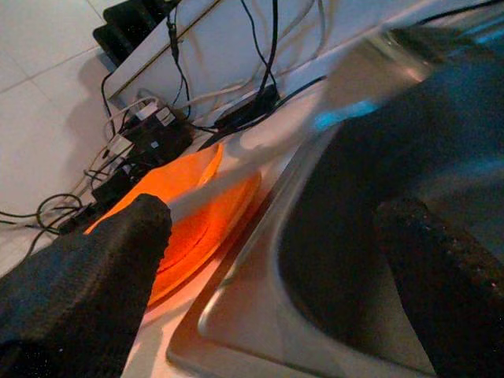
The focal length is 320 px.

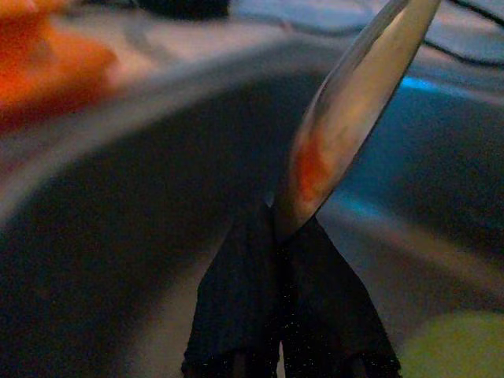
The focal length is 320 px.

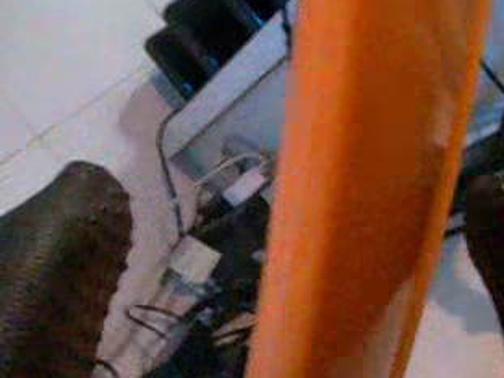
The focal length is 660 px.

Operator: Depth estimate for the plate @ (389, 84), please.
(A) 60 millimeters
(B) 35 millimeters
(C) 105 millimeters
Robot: (A) 60 millimeters
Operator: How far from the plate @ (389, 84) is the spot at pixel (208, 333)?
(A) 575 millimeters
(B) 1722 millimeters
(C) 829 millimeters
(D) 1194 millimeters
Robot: (A) 575 millimeters
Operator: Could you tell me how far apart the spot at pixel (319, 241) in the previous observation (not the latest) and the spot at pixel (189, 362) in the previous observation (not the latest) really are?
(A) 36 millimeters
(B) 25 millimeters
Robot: (A) 36 millimeters
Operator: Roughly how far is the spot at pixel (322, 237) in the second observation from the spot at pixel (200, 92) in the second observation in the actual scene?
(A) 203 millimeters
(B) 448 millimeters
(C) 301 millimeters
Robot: (A) 203 millimeters
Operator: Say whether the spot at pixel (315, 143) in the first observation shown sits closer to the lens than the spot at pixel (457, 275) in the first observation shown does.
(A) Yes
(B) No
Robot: (B) No
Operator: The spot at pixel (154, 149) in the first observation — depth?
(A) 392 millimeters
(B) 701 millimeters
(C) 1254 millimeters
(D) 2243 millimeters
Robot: (B) 701 millimeters
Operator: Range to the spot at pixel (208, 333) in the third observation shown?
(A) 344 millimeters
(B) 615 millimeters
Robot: (B) 615 millimeters
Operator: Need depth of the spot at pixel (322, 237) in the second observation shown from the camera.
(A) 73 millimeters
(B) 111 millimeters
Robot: (A) 73 millimeters
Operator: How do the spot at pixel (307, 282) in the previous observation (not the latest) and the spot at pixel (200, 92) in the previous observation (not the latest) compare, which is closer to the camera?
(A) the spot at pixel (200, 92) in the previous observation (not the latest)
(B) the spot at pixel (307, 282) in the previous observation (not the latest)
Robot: (B) the spot at pixel (307, 282) in the previous observation (not the latest)
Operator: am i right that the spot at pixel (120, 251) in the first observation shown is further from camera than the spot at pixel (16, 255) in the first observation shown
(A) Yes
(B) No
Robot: (B) No
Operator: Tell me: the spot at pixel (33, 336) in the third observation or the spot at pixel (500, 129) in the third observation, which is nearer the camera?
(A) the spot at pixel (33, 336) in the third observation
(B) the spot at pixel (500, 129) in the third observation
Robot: (A) the spot at pixel (33, 336) in the third observation
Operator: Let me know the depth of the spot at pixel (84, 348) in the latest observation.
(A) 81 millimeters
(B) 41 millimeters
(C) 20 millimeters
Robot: (A) 81 millimeters
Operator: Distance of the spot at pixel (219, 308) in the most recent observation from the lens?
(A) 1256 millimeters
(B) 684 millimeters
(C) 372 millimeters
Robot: (B) 684 millimeters
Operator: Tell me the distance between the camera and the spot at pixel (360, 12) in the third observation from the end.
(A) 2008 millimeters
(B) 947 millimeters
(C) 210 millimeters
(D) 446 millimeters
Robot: (D) 446 millimeters
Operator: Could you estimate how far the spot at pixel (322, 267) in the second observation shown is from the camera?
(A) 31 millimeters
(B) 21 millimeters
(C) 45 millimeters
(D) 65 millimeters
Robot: (D) 65 millimeters
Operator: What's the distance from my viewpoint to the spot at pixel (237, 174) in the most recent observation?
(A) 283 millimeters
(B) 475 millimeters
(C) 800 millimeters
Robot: (C) 800 millimeters
